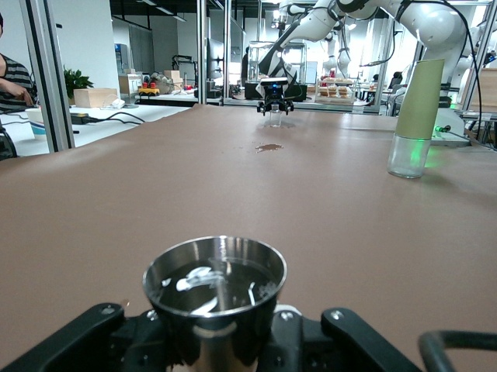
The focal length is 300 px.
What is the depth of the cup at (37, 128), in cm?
81.6
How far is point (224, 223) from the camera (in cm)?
41.5
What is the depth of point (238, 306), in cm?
14.3
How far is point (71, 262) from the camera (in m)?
0.317
